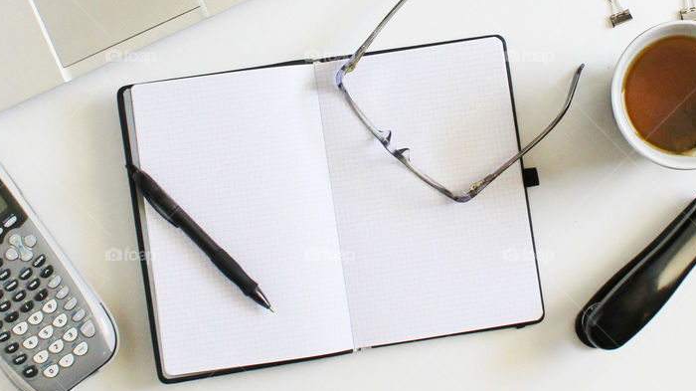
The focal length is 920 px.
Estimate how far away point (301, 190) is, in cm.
66.0
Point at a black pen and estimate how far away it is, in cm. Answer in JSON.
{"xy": [196, 235], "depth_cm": 64.9}
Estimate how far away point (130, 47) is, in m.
0.663
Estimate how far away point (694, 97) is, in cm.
62.6
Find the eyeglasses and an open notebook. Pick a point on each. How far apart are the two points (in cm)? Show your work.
Eyeglasses: at (406, 152), depth ≈ 66.7 cm
Open notebook: at (330, 207), depth ≈ 66.3 cm
Gap in the image plane ≈ 6.7 cm
Depth gap = 66.7 - 66.3 = 0.4 cm
Distance = √(gap in the image plane² + depth gap²) = √(6.7² + 0.4²) = 6.7 cm
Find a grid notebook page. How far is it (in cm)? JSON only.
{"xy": [245, 214], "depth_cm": 65.9}
